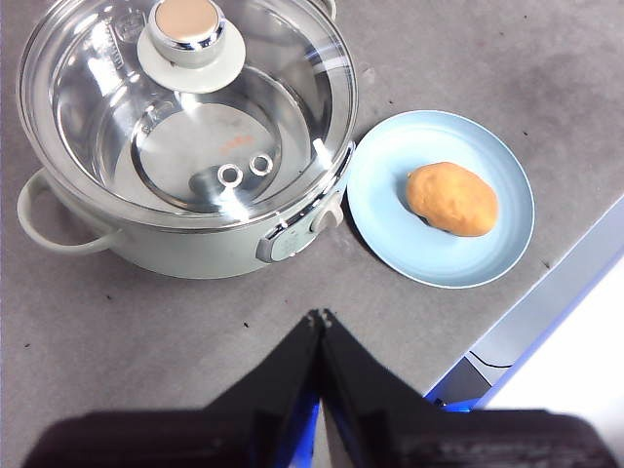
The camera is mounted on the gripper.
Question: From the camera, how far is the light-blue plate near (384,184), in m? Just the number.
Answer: 0.470

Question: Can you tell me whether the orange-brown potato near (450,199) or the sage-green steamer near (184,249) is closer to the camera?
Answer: sage-green steamer

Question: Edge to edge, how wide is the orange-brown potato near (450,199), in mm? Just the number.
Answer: 65

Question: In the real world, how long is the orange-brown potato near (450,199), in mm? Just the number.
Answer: 94

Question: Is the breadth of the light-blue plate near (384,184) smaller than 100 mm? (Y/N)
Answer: N

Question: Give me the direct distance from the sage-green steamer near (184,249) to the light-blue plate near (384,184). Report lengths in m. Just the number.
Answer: 0.234

